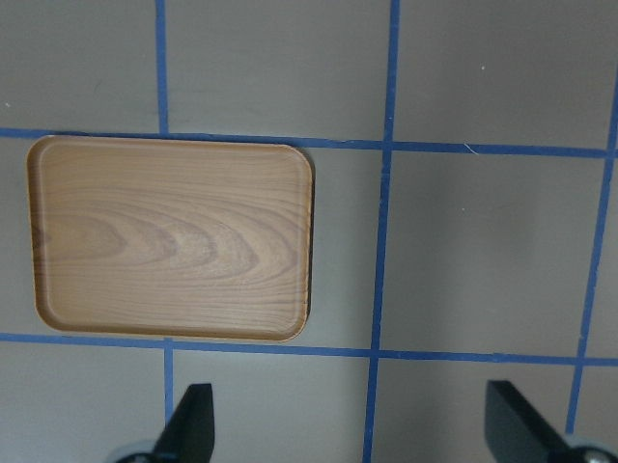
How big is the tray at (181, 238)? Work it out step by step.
Actual size ~ 31.2 cm
Edge pixels: (32, 232), (309, 243)
Apparent size = sqrt((309 - 32)**2 + (243 - 232)**2) = 277 px
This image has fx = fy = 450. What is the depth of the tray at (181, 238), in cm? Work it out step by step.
Depth = focal length * actual size / apparent size = 450 * 31.2 / 277 = 50.7 cm
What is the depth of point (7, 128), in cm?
48.5
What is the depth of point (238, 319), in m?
0.519
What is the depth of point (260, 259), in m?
0.507
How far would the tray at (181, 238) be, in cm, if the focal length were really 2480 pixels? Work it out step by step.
Depth = focal length * actual size / apparent size = 2480 * 31.2 / 277 = 279.3 cm
